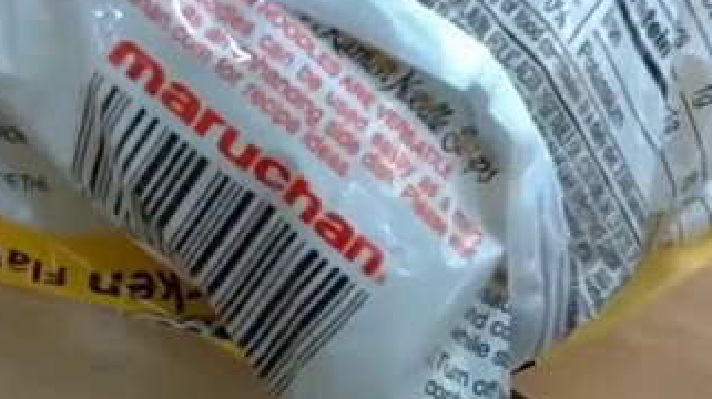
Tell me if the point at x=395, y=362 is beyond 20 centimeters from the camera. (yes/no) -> no
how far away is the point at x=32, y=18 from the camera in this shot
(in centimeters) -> approximately 7.1 centimeters
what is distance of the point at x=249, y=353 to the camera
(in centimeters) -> approximately 7.4 centimeters
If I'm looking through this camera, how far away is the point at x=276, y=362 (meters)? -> approximately 0.073 meters
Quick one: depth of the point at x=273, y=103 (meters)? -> approximately 0.068 meters
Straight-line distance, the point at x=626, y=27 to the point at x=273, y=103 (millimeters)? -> approximately 35 millimeters
